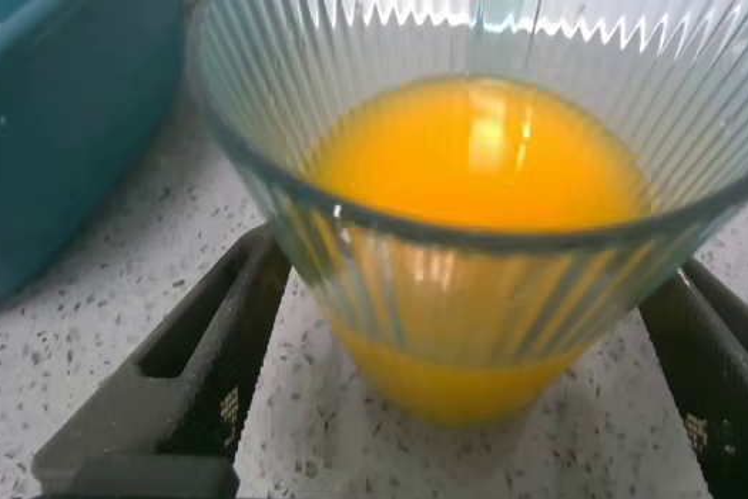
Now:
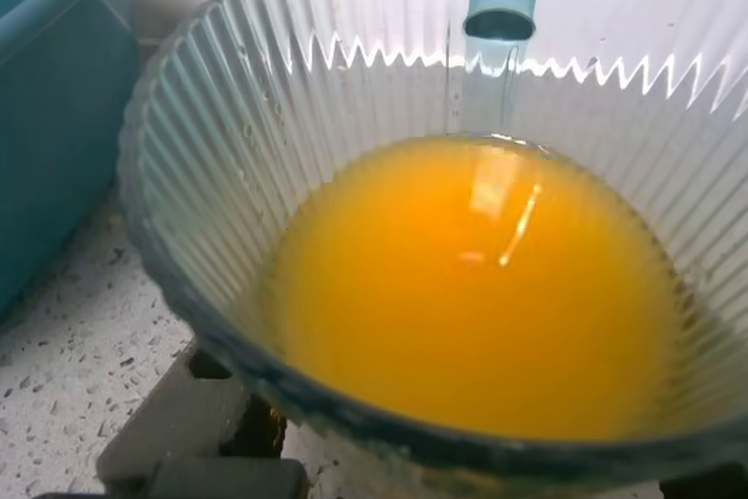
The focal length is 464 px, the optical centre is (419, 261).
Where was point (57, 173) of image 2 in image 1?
[117, 112]
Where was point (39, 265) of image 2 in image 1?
[99, 198]
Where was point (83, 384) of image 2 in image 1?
[141, 300]
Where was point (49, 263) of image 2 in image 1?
[105, 198]
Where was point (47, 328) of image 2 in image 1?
[107, 254]
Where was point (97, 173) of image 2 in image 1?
[148, 116]
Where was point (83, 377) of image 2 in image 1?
[141, 294]
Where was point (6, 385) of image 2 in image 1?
[75, 300]
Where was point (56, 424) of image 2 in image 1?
[120, 332]
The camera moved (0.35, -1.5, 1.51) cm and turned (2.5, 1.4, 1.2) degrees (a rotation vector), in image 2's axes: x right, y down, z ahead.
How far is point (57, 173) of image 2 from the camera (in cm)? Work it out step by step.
Match in image 1: (117, 112)
Lens distortion: small
With the camera's turn undone = (117, 112) rotated by (-2.5, -1.4, -1.2) degrees = (102, 138)
Parallax in x = 102 - 57 = 45 px
Pixels from centre = 102 - 419 = -317 px
Depth = (focal length * move right - pixels from centre * move ahead) / parallax = (464 * 0.35 - (-317) * 1.51) / 45 = (162.4 - (-478.67)) / 45 = 641.07 / 45 = 14.2 cm
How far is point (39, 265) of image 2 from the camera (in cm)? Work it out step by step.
Match in image 1: (99, 198)
Lens distortion: small
With the camera's turn undone = (99, 198) rotated by (-2.5, -1.4, -1.2) degrees = (82, 224)
Parallax in x = 82 - 39 = 43 px
Pixels from centre = 82 - 419 = -337 px
Depth = (focal length * move right - pixels from centre * move ahead) / parallax = (464 * 0.35 - (-337) * 1.51) / 43 = (162.4 - (-508.87)) / 43 = 671.27 / 43 = 15.6 cm
